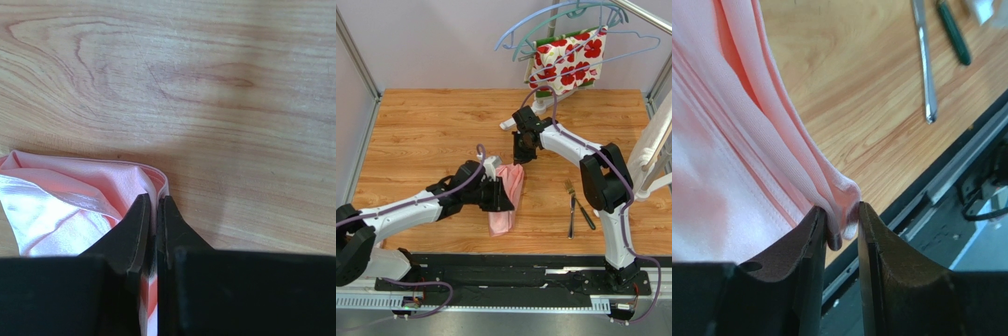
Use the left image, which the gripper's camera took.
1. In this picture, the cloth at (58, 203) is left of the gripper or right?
Left.
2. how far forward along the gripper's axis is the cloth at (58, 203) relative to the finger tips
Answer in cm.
2.0 cm.
